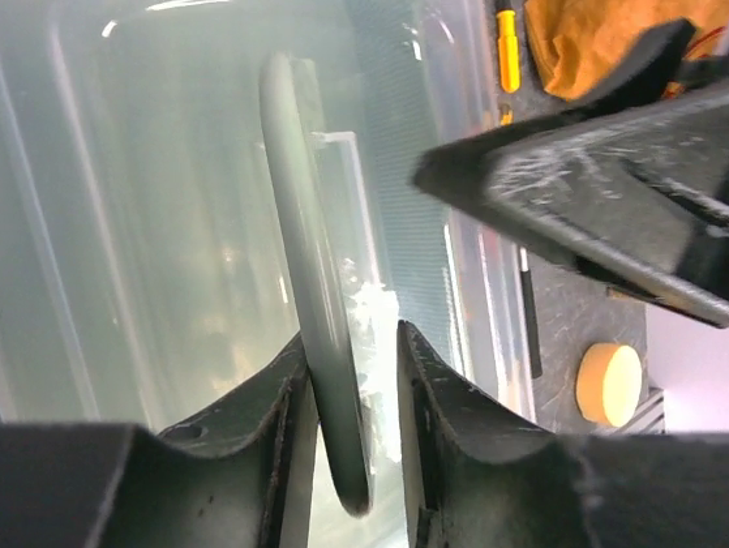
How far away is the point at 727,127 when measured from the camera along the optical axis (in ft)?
0.427

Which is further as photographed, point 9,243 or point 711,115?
point 9,243

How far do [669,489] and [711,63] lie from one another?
20.3 cm

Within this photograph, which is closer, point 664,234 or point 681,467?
point 681,467

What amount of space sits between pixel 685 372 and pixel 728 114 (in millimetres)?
832

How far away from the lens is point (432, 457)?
71 millimetres

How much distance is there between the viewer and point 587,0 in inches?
20.83

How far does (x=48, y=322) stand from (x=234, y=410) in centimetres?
25.7

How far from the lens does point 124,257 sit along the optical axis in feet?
1.018

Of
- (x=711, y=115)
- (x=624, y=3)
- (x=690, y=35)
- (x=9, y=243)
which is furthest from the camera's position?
(x=624, y=3)

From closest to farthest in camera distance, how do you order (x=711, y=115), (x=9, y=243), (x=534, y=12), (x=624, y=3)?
1. (x=711, y=115)
2. (x=9, y=243)
3. (x=624, y=3)
4. (x=534, y=12)

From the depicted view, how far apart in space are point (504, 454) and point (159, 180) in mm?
316

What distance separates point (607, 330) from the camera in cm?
72.1

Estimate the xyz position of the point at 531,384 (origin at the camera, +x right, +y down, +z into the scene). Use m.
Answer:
(0.196, 0.129, 0.601)

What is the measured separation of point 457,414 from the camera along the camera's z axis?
8.3 cm

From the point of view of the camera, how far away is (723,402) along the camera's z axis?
786 mm

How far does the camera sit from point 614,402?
26.06 inches

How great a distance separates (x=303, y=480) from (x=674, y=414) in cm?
92.9

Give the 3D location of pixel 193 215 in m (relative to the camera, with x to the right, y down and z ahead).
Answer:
(-0.111, -0.038, 0.333)

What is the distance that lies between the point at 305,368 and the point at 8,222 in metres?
0.246

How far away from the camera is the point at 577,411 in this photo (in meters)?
0.674

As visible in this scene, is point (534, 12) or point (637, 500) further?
point (534, 12)

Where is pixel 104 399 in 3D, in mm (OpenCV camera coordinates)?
(-157, 76, 308)
